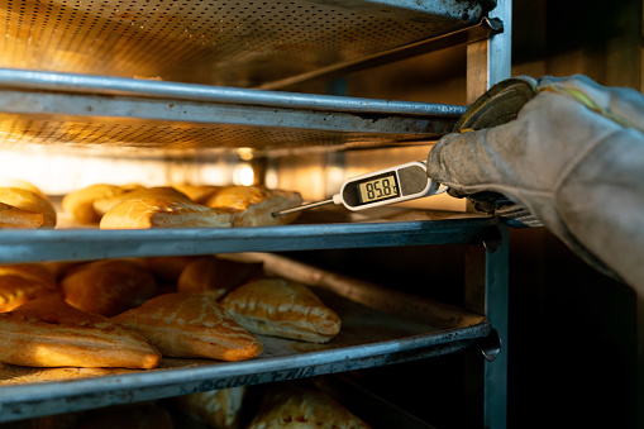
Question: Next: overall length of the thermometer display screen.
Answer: 2.5 cm

